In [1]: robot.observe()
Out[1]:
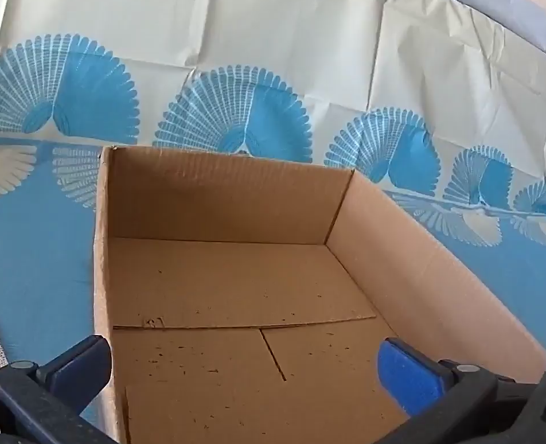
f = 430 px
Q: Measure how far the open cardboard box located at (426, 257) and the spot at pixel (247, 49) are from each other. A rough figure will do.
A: 45cm
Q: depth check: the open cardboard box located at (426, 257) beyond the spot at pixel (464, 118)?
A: no
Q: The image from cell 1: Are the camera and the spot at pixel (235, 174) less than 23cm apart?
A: no
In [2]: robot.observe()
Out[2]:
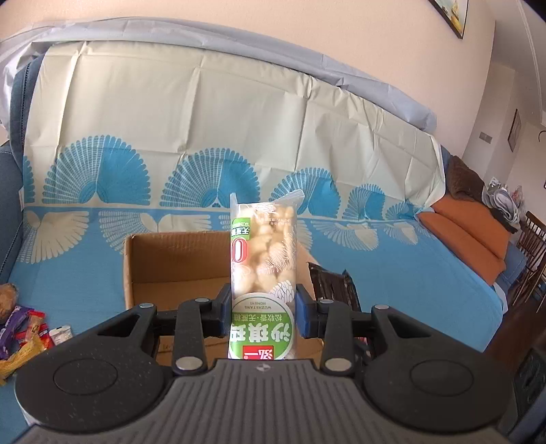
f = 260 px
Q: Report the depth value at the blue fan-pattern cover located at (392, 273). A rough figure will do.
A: 68cm
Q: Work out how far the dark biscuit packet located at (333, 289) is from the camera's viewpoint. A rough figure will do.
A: 21cm
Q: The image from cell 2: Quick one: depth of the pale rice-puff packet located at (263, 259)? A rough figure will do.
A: 14cm
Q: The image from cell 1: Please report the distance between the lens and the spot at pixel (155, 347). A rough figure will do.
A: 31cm
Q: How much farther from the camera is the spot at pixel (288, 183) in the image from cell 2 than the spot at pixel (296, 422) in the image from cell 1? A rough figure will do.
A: 44cm
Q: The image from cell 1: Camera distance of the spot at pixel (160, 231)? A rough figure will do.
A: 44cm
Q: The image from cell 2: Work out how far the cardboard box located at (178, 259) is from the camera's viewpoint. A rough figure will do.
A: 38cm
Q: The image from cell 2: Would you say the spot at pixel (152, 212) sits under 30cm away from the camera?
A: no
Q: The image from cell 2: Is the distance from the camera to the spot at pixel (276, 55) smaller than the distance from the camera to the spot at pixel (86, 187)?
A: no
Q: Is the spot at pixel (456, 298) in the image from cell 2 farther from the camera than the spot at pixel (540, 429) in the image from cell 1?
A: yes
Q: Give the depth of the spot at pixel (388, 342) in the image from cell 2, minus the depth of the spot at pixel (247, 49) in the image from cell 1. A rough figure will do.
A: -58cm
